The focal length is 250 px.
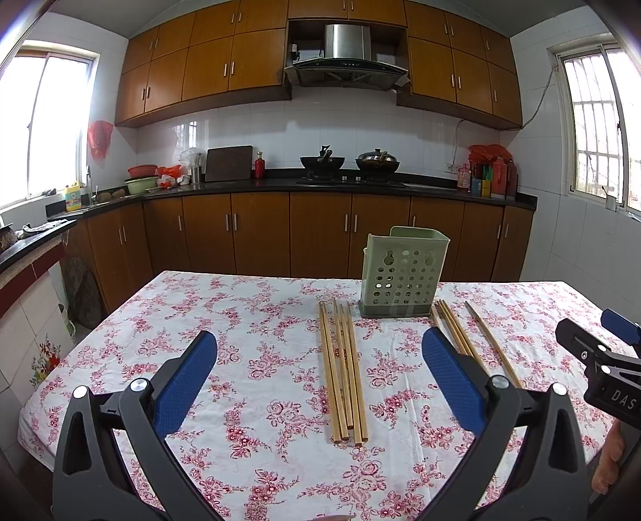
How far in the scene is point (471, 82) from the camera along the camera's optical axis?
126.2cm

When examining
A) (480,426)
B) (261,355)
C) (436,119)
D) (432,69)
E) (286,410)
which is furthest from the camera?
(436,119)

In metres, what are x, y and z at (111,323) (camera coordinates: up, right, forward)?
(-0.111, -0.368, 0.309)

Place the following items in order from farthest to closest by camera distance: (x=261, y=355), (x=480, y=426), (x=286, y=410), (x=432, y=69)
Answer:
(x=432, y=69) > (x=261, y=355) > (x=286, y=410) > (x=480, y=426)

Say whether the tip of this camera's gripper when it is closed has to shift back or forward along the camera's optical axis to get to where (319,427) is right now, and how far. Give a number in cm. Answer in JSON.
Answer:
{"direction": "forward", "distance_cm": 7.5}

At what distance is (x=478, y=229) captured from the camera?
1.477 metres

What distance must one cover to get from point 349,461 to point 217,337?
9.87 inches

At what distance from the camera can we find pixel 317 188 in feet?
4.668

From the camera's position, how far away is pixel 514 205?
4.585ft

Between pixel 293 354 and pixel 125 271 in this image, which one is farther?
pixel 125 271

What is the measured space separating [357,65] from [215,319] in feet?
5.489

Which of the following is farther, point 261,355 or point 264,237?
point 264,237

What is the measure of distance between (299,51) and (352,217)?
5.088 ft

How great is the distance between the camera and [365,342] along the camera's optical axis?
335 millimetres

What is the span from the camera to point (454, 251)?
60.58 inches

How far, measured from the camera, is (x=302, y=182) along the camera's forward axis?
1541mm

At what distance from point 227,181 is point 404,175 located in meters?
1.459

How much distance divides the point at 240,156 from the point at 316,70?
90.9cm

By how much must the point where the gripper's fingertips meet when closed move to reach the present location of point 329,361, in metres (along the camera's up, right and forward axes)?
(-0.094, 0.012, 0.167)

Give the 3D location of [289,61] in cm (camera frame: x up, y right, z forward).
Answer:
(150.6, -22.7, 141.0)

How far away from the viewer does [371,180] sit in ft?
5.310

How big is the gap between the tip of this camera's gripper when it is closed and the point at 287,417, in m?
0.155

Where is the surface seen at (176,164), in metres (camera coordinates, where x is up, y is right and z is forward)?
(0.887, -1.315, 1.876)

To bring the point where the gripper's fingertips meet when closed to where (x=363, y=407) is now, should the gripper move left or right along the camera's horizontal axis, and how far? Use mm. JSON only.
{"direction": "right", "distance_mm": 47}

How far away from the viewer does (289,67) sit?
126.1 centimetres

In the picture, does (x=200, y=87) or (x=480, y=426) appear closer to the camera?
(x=480, y=426)

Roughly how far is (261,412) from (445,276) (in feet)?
5.559
